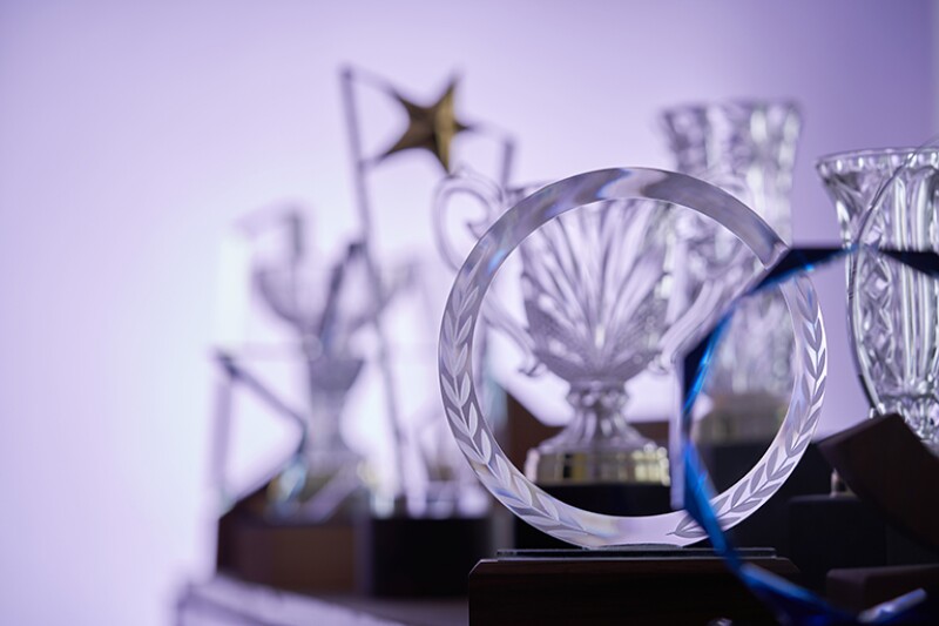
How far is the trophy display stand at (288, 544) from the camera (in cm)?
150.9
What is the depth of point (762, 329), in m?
1.28
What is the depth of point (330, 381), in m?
1.63
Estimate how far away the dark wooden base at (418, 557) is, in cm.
120.3
